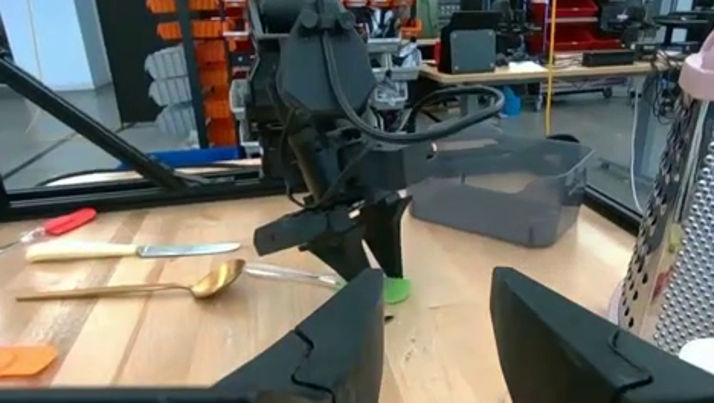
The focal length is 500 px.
Quick check: how far is the surface at (0, 223) from the surface at (234, 67)? Roughly is fine. Tell me briefly. Somewhere around 200 centimeters.
Along the viewing direction, how far away is the surface at (0, 223)? Roughly is fine. Tell me briefly. Approximately 64 centimeters.
Depth to the surface at (389, 77), please. Roughly is fine. Answer in a sentence. Its depth is about 225 centimeters.
Say the depth of the surface at (162, 353). Roughly is fine. Answer in a sentence. Its depth is about 38 centimeters.
